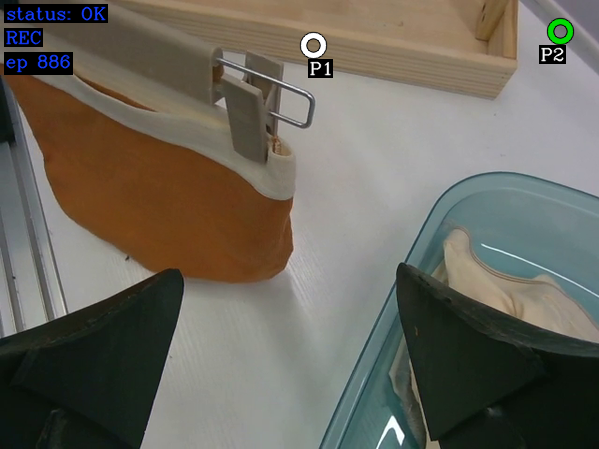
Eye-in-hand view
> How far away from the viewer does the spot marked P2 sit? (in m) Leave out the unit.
0.517
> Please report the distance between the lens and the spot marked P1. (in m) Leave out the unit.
0.458
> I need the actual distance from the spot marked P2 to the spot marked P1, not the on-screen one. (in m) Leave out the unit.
0.359
